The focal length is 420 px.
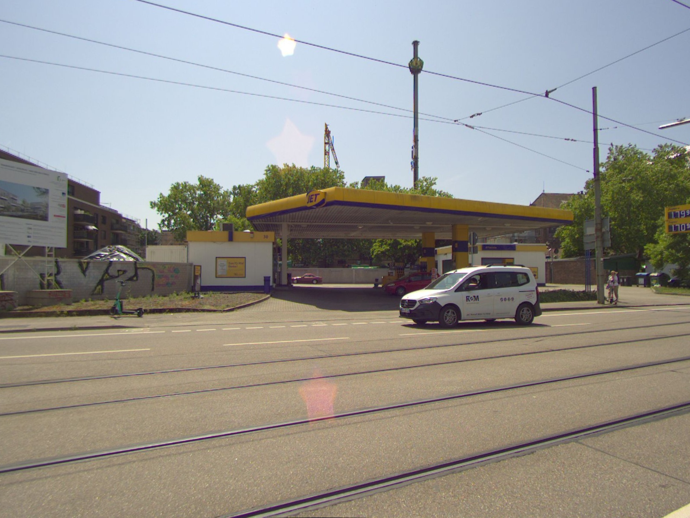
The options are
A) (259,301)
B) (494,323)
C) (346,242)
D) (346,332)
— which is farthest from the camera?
(346,242)

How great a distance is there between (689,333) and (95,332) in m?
15.2

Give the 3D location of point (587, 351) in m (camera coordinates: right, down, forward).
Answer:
(4.66, 1.71, 8.47)

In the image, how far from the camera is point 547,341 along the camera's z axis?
9.64 m

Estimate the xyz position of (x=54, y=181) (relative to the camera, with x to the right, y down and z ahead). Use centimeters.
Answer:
(-1193, -304, 1681)

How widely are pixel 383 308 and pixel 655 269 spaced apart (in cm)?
5116

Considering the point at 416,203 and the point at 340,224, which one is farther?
the point at 340,224

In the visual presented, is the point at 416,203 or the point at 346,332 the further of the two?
the point at 416,203

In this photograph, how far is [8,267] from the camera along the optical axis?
16144mm

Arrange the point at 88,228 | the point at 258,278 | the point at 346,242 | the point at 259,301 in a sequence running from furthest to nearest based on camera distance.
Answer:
the point at 88,228 > the point at 346,242 > the point at 258,278 > the point at 259,301

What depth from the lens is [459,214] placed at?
27195 millimetres

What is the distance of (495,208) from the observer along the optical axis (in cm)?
2631

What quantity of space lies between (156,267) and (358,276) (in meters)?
38.0

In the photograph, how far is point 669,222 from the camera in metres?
35.3

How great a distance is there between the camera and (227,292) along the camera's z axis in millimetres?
22679

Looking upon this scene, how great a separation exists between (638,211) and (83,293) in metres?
60.4

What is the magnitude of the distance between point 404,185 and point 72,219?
192 feet

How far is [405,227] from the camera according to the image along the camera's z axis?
35.7 meters

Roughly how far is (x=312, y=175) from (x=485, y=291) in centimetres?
5647

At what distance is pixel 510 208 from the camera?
1057 inches

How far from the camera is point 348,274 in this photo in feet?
191

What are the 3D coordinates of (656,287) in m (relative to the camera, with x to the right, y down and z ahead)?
(25.49, 2.22, 36.37)

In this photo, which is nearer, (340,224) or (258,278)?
(258,278)
